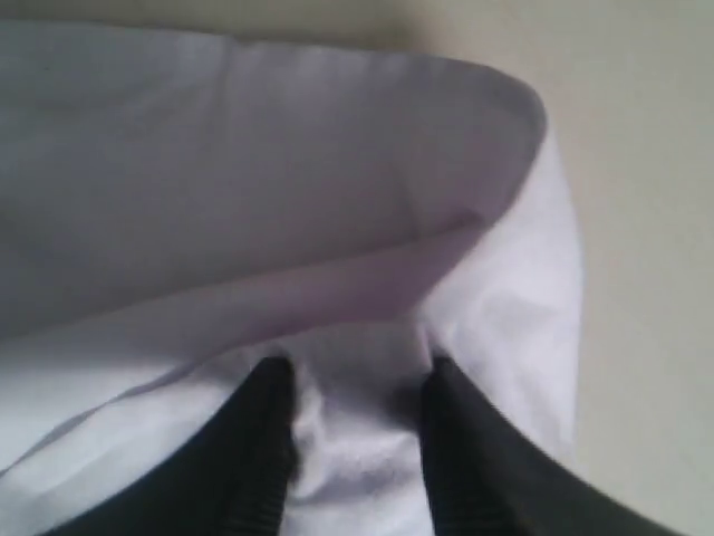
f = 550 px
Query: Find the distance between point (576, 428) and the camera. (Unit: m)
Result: 0.153 meters
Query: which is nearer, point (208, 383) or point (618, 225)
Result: Point (208, 383)
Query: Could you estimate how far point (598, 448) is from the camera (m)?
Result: 0.154 meters
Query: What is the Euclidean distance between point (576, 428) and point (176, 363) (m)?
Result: 0.108 meters
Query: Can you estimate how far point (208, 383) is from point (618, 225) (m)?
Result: 0.118 meters
